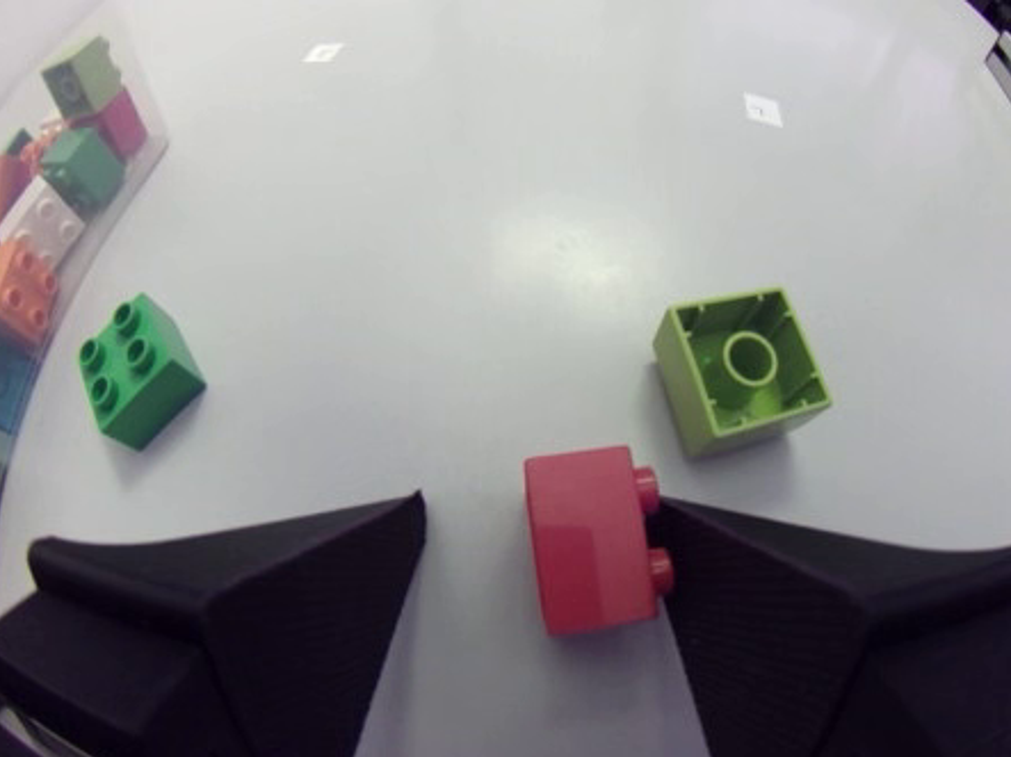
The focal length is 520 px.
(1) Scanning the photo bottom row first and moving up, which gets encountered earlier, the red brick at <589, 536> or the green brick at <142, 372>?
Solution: the red brick
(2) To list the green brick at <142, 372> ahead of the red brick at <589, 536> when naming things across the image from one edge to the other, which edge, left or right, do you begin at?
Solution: left
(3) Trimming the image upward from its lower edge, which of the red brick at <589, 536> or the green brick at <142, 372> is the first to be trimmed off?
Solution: the red brick
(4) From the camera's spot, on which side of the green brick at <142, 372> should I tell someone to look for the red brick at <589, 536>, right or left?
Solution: right
